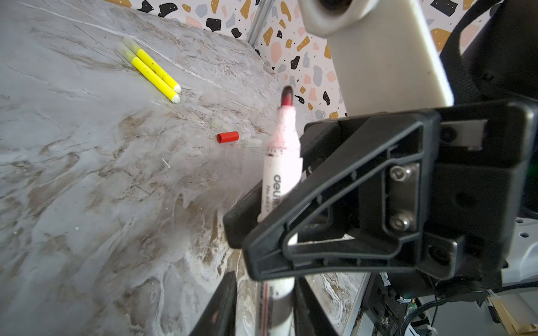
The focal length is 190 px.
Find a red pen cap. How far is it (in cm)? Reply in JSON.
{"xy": [228, 137], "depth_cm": 33.2}
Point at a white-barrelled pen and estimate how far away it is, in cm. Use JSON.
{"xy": [281, 162], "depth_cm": 7.0}
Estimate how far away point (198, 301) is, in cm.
19.2
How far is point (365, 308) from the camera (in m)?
0.292
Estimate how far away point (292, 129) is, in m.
0.071
